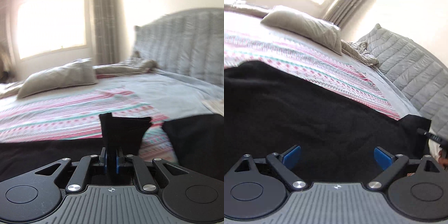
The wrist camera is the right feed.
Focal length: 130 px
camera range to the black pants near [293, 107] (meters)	0.220
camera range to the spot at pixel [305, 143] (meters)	0.187
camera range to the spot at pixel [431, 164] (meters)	0.069
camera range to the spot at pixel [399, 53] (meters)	1.275
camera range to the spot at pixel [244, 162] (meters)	0.079
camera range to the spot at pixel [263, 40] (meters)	0.374
